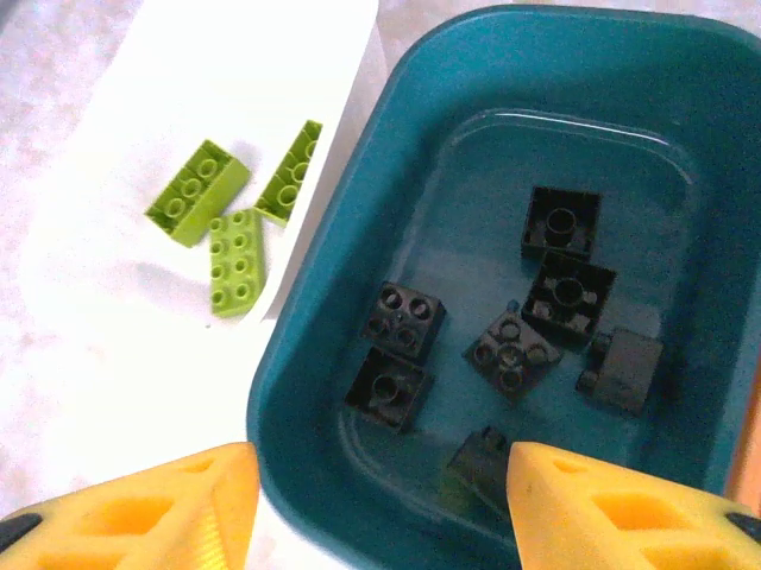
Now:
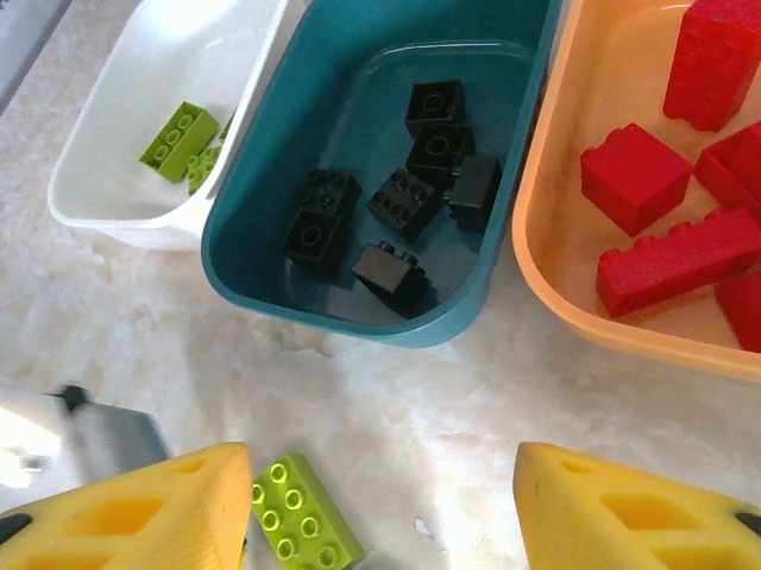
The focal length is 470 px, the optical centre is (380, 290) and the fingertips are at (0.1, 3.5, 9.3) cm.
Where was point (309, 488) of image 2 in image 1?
out of view
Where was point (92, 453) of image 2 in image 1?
out of view
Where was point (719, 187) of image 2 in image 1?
out of view
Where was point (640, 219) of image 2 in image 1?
out of view
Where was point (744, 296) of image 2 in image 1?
out of view
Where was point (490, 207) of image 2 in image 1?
[644, 408]
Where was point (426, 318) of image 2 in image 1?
out of view
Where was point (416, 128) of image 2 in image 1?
[537, 257]
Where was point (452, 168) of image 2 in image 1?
[590, 329]
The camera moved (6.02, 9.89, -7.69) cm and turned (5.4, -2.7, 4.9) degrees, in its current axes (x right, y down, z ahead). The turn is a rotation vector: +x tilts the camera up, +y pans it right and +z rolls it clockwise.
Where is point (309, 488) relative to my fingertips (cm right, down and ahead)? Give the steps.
In image 1: out of view, so can't triangulate
Depth by eye ≈ 23.8 cm
Right of the camera ≈ -3.7 cm
Down from the camera ≈ 10.2 cm
Offset = (right, down, depth) − fingertips = (-3.7, 10.2, 23.8) − (0.1, 3.5, 9.3) = (-3.8, 6.7, 14.5) cm
Would the fingertips close on that exact spot? no
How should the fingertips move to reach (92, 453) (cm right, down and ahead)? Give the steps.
In image 1: out of view, so can't triangulate
Depth by eye ≈ 13.8 cm
Right of the camera ≈ -8.6 cm
Down from the camera ≈ 4.9 cm
Offset = (right, down, depth) − fingertips = (-8.6, 4.9, 13.8) − (0.1, 3.5, 9.3) = (-8.7, 1.4, 4.5) cm
Would the fingertips close on that exact spot? no
